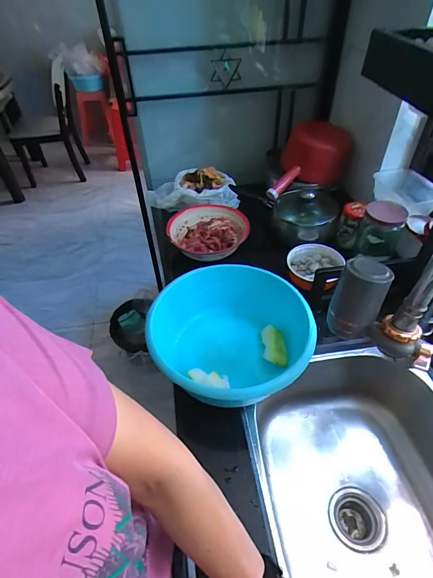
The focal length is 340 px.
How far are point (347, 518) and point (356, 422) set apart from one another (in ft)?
0.657

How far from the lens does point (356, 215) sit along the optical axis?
910mm

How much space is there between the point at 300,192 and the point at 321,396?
57.6cm

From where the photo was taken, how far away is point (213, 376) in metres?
0.651

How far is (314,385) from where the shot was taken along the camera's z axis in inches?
33.42

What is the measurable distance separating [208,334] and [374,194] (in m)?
0.611

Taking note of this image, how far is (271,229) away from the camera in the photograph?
1058 millimetres

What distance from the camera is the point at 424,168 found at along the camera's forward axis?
0.907 m

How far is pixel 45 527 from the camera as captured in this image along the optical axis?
19.2 centimetres

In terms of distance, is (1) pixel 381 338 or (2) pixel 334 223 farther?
(2) pixel 334 223

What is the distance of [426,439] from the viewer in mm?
737

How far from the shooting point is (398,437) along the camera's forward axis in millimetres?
776

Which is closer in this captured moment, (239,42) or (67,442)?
(67,442)

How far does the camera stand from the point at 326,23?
112.1cm

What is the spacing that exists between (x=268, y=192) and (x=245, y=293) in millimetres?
398

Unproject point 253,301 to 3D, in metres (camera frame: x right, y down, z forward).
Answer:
(0.083, 0.027, 0.780)

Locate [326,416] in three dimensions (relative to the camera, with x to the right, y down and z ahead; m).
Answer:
(0.268, 0.311, 0.842)

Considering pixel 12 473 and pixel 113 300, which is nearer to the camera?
pixel 12 473

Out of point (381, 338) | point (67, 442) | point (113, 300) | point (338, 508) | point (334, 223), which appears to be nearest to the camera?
point (67, 442)

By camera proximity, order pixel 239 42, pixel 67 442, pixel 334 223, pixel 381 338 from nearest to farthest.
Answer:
pixel 67 442 < pixel 381 338 < pixel 334 223 < pixel 239 42

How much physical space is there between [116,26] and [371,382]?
123.2 cm

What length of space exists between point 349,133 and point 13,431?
1.092 m

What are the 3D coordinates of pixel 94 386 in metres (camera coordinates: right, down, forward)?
(-0.095, 0.075, 0.267)
